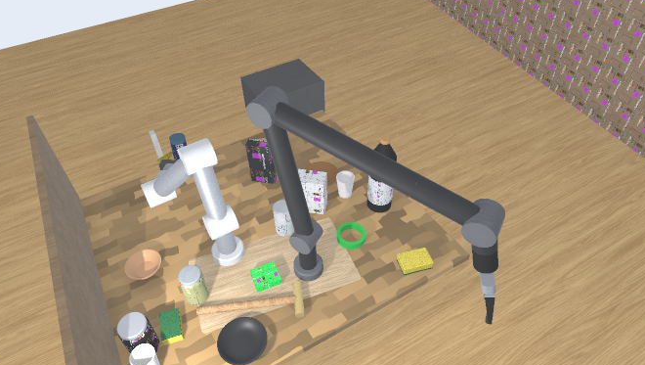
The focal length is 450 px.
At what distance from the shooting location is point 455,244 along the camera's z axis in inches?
60.57

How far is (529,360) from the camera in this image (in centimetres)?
218.7

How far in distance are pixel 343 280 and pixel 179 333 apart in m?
0.512

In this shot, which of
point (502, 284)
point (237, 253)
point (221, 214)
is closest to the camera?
point (221, 214)

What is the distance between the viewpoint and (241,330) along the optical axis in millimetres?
1328

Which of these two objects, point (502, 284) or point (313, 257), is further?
point (502, 284)

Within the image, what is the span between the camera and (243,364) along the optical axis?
4.050ft

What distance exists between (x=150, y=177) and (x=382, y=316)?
134.1 centimetres

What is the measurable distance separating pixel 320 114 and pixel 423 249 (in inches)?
33.33

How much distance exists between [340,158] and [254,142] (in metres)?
0.685

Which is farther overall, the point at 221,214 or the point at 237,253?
the point at 237,253

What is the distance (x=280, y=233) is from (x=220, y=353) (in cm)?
44.6

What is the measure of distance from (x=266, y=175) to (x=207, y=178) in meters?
0.442

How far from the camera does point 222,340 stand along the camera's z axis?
1.295m

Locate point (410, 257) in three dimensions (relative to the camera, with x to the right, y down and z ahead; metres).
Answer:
(0.281, 0.239, 1.464)

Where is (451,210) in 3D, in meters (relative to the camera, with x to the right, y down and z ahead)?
(0.276, 0.060, 0.981)

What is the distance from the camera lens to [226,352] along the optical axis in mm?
1276

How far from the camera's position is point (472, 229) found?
38.18 inches

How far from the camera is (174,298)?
140.9 centimetres

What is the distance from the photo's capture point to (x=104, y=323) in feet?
4.108

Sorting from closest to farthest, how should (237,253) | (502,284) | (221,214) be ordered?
(221,214) < (237,253) < (502,284)

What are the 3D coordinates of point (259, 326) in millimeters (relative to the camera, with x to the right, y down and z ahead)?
(-182, 415, 1320)
